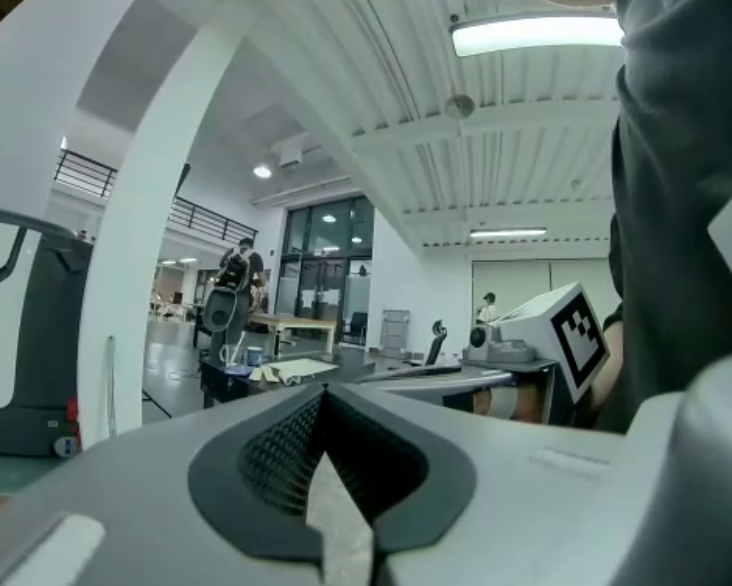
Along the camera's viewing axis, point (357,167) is 217 cm out.
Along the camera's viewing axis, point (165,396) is 140 cm out.
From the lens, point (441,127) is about 169 cm away.
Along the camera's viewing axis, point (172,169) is 58 cm out.
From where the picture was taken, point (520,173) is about 240 cm away.
